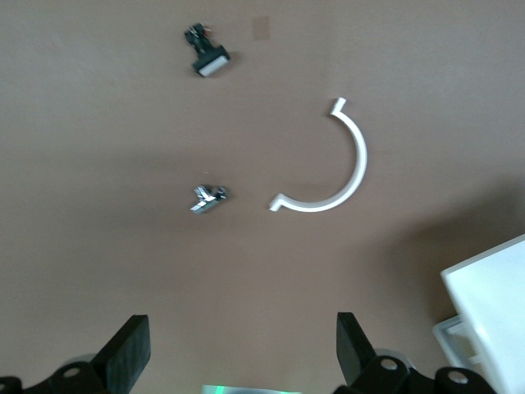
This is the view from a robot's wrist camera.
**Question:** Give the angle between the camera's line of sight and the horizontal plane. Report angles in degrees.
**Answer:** 74°.

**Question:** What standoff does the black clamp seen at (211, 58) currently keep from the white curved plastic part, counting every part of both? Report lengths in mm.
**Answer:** 158 millimetres.

